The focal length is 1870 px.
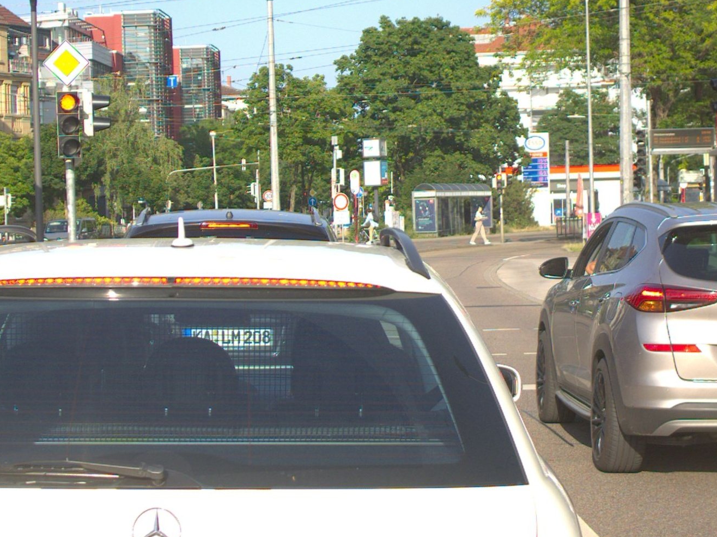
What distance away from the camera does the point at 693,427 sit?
413 inches

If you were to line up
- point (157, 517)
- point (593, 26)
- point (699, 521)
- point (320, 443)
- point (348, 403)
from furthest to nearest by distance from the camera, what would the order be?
point (593, 26)
point (699, 521)
point (320, 443)
point (348, 403)
point (157, 517)

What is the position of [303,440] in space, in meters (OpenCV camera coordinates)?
(-0.10, 0.32, 3.48)

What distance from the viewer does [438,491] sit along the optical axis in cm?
333

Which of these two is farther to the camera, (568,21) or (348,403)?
(568,21)

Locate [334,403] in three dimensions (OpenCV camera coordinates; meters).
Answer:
(-0.04, 0.25, 3.51)

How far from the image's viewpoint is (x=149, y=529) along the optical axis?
3.31 metres

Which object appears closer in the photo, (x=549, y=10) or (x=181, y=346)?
(x=181, y=346)

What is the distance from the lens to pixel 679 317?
34.9ft

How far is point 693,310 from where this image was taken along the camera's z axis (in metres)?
10.5

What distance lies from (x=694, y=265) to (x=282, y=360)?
7.43m

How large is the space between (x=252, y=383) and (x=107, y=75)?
19.4m

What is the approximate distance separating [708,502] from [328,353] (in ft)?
23.6

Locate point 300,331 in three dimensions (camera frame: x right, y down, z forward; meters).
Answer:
(-0.11, 0.12, 3.57)

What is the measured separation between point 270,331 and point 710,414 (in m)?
7.26

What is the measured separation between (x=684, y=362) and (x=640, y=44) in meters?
57.3

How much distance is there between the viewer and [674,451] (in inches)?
451

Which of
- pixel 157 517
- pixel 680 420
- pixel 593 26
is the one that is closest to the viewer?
pixel 157 517

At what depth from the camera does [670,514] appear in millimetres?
10023

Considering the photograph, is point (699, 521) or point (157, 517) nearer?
point (157, 517)

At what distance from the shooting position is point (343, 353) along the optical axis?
11.9 ft

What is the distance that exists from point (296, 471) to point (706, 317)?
705 centimetres

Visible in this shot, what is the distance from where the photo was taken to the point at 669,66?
2680 inches
